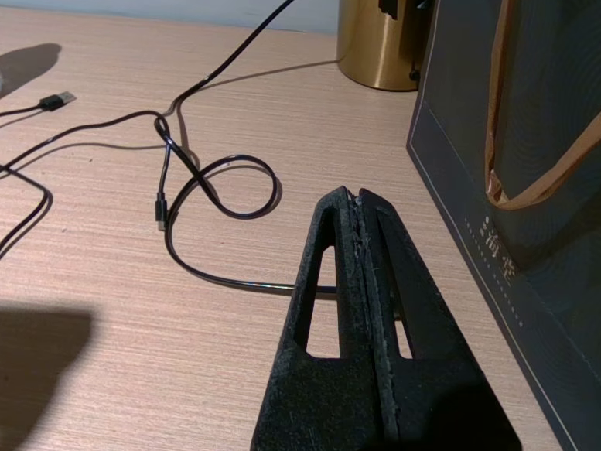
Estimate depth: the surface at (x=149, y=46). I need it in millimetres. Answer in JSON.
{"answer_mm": 566}

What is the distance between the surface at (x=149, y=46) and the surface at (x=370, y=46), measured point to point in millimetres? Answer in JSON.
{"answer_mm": 259}

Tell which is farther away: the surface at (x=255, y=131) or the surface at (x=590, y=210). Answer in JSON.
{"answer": "surface at (x=255, y=131)"}

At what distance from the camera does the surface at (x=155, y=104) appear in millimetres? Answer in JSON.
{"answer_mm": 487}

